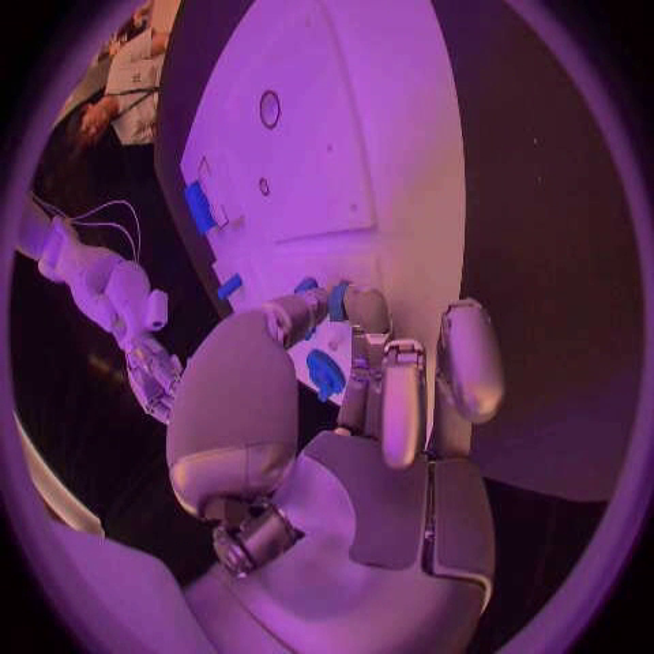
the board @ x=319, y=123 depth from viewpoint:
0.080 m
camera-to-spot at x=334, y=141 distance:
0.083 m
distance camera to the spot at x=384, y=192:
0.089 m
